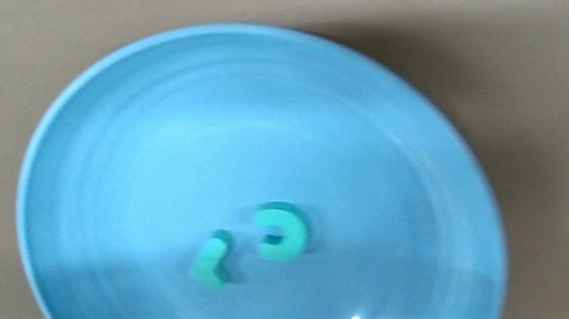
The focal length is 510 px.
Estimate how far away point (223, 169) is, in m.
0.205
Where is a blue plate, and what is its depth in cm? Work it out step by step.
Position in the image: (196, 126)
Edges: (17, 222), (498, 220)
Size in the image = sqrt((498 - 17)^2 + (222 - 220)^2) = 481 px
True size ≈ 18.6 cm
Distance from the camera = focal length * true size / size in the image = 510 * 18.6 / 481 = 19.7 cm
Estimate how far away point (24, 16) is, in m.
0.196
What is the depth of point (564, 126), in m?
0.189
